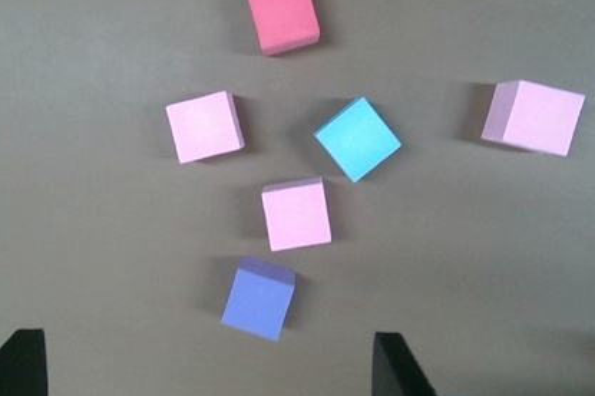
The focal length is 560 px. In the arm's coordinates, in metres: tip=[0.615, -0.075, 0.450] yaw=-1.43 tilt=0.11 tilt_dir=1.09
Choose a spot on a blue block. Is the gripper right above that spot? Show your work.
Blue block: at (359, 139)
Going straight down, the gripper lands at: (270, 206)
Error right in the picture ≈ 0.088 m
Error up in the picture ≈ 0.065 m
Picture right, in the arm's axes = (cos(yaw), sin(yaw)) = (cos(-1.43), sin(-1.43)) = (0.140, -0.990)
Picture up, in the arm's axes = (-sin(yaw), cos(yaw)) = (0.990, 0.140)
Move = error right × picture right + error up × picture up = 0.088 × (0.140, -0.990) + 0.065 × (0.990, 0.140) = (0.077, -0.078) m
New position = tip + move = (0.615, -0.075) + (0.077, -0.078) = (0.692, -0.153) m
Distance to move = √(0.077² + (-0.078)²) = 0.110 m
Lined up (within 0.02 m)? 0.110 ≥ 0.02, so no
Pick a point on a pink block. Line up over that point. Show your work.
Pink block: at (283, 5)
Going straight down, the gripper lands at: (270, 206)
Error right in the picture ≈ 0.016 m
Error up in the picture ≈ 0.199 m
Picture right, in the arm's axes = (cos(yaw), sin(yaw)) = (cos(-1.43), sin(-1.43)) = (0.140, -0.990)
Picture up, in the arm's axes = (-sin(yaw), cos(yaw)) = (0.990, 0.140)
Move = error right × picture right + error up × picture up = 0.016 × (0.140, -0.990) + 0.199 × (0.990, 0.140) = (0.199, 0.012) m
New position = tip + move = (0.615, -0.075) + (0.199, 0.012) = (0.814, -0.063) m
Distance to move = √(0.199² + 0.012²) = 0.199 m
Lined up to begin with (within 0.02 m)? 0.199 ≥ 0.02, so no
